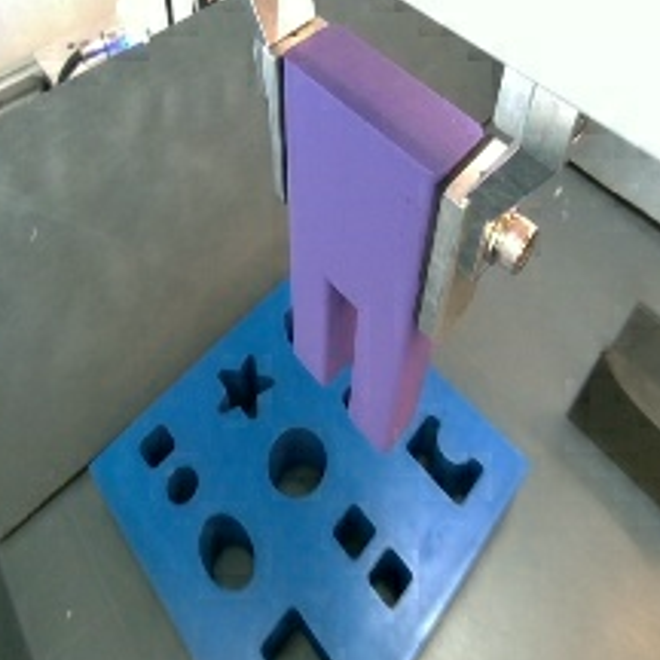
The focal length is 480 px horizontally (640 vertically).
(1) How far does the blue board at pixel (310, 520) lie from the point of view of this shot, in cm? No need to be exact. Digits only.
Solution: 33
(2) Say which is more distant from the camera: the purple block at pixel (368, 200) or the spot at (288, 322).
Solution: spot at (288, 322)
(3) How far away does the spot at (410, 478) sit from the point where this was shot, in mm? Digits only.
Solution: 340
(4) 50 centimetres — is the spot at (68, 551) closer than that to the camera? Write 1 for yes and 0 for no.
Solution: 1
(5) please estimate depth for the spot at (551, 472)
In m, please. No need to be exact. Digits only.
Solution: 0.39
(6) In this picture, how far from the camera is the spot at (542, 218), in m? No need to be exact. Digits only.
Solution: 0.54
